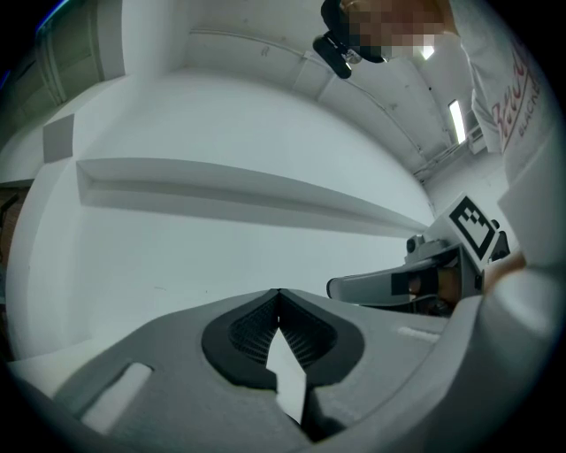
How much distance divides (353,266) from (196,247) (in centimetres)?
79.4

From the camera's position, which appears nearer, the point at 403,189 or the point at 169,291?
the point at 169,291

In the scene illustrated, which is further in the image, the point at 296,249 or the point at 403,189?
the point at 403,189

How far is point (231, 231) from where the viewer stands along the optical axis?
528 mm

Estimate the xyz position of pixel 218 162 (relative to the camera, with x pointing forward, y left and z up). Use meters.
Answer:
(0.438, 0.233, 0.233)

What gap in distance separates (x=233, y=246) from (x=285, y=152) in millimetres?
496

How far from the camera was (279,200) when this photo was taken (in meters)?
0.675

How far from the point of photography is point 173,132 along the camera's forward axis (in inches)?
16.14

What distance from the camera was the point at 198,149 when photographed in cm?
42.7

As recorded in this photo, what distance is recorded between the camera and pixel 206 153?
432 millimetres

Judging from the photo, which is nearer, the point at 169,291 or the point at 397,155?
the point at 169,291

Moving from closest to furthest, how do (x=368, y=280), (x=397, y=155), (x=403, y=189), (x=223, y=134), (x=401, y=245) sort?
(x=368, y=280)
(x=223, y=134)
(x=401, y=245)
(x=403, y=189)
(x=397, y=155)

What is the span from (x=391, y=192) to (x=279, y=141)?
43.79 inches

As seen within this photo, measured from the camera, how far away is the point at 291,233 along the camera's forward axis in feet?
2.076

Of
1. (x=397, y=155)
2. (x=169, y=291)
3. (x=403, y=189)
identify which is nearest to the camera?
(x=169, y=291)

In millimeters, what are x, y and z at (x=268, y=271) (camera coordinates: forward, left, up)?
(524, 56, -187)

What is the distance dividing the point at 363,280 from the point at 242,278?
0.463 metres

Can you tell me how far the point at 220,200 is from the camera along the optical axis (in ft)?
1.827

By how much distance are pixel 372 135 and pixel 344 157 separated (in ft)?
5.662

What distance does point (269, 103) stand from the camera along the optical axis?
0.808 metres

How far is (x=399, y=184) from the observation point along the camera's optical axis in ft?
4.295

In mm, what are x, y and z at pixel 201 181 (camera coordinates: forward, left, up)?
(509, 349, 188)

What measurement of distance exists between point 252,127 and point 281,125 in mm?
221
